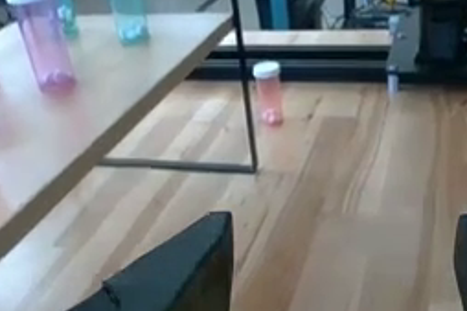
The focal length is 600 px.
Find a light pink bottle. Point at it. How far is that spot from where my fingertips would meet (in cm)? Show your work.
Where the fingertips would meet: at (356, 243), depth ≈ 11.0 cm
Light pink bottle: at (267, 70), depth ≈ 60.2 cm
Ahead = object depth - fingertip depth = 60.2 - 11.0 = 49.2 cm
Right of the fingertips ≈ -4.4 cm
Down from the fingertips ≈ -8.8 cm
Straight-line distance = √(ahead² + right² + down²) = √(49.2² + (-4.4)² + (-8.8)²) = 50.2 cm
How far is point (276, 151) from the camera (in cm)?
57.9
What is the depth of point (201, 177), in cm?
54.9
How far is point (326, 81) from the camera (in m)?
0.715
